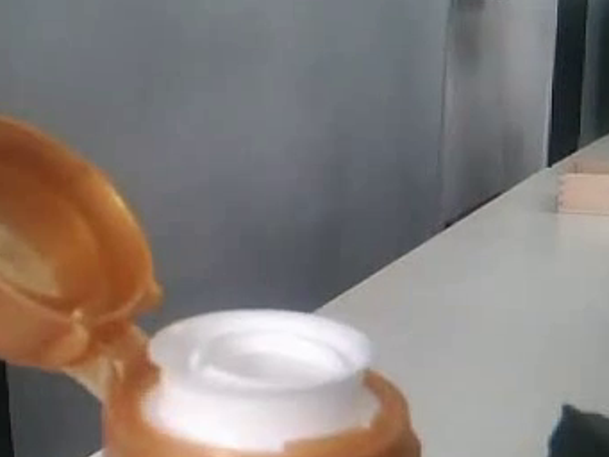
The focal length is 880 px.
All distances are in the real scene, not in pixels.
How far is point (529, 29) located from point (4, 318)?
2.581 m

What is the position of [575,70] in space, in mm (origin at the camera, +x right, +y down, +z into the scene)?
(771, -454, 2654)

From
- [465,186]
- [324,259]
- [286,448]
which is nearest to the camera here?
[286,448]

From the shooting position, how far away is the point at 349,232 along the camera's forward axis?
1.581 m

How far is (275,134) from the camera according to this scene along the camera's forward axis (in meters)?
1.346

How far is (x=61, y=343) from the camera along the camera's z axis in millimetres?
109

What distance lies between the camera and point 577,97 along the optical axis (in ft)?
8.800

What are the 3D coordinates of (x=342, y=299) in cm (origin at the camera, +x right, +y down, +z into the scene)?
(3.9, 7.5, 94.6)

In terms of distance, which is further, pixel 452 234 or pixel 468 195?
pixel 468 195

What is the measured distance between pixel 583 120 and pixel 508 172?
368mm

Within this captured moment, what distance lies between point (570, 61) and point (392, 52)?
1169 millimetres

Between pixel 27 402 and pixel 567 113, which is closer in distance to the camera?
pixel 27 402

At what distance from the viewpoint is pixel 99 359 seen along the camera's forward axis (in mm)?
112

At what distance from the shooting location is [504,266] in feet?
3.512

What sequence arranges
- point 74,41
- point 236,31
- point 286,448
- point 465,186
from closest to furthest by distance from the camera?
point 286,448 → point 74,41 → point 236,31 → point 465,186

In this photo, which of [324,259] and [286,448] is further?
[324,259]

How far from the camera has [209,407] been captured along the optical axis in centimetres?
10.2

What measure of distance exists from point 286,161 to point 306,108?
9.8cm

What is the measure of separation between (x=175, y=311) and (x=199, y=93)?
0.296m

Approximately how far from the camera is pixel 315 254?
1488mm

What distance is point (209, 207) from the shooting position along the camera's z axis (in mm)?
1221

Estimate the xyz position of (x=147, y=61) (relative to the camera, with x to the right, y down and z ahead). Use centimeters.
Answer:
(-19.5, -20.8, 108.3)

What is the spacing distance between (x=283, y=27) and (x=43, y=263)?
1256 mm
